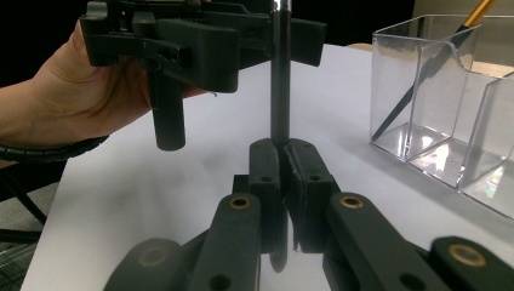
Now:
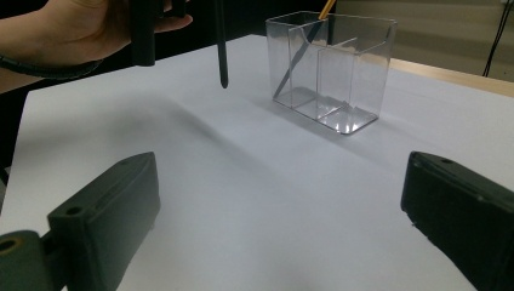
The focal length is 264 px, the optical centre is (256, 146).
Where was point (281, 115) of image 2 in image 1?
[390, 171]
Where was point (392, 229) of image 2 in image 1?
out of view
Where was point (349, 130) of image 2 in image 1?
out of view
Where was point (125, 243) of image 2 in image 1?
on the gripper
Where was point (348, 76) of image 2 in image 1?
out of view
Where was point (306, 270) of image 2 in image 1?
out of view
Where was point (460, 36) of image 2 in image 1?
out of view
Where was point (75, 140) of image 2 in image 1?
[117, 188]
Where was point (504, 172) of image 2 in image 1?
out of view
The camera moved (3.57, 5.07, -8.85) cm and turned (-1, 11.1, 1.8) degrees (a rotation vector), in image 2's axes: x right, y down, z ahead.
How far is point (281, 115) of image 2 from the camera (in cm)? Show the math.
Match in image 1: (390, 171)
Lens distortion: small
With the camera's turn undone = (390, 171) rotated by (1, -11.1, -1.8) degrees = (331, 162)
Parallax in x = 331 − 281 = 50 px
Pixels from centre = 331 − 256 = 75 px
Depth = (focal length × move right − pixels from centre × move ahead) ÷ parallax = (264 × 3.57 − 75 × (-8.85)) ÷ 50 = (942.48 − (-663.75)) ÷ 50 = 1606.23 ÷ 50 = 32.1 cm
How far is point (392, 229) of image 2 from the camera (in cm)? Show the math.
Match in image 1: out of view, so can't triangulate
Depth ≈ 17.7 cm
